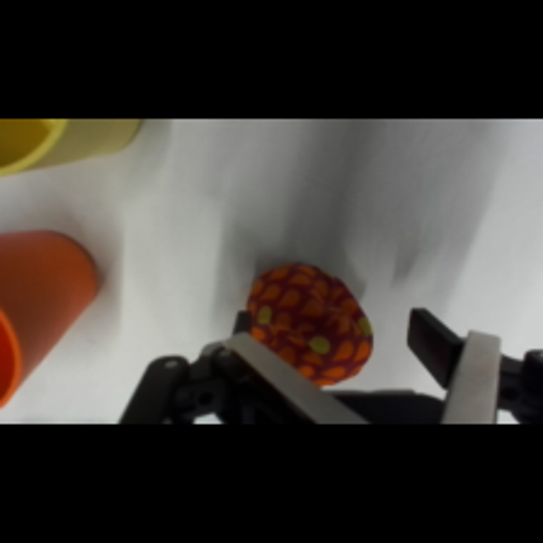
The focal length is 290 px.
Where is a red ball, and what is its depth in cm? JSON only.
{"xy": [309, 321], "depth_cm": 13.9}
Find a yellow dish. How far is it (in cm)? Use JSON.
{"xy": [54, 141], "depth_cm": 9.2}
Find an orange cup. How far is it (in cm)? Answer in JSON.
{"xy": [37, 301], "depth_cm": 12.4}
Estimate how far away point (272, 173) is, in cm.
16.7
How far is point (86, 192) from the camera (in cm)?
16.8
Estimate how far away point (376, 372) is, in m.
0.209
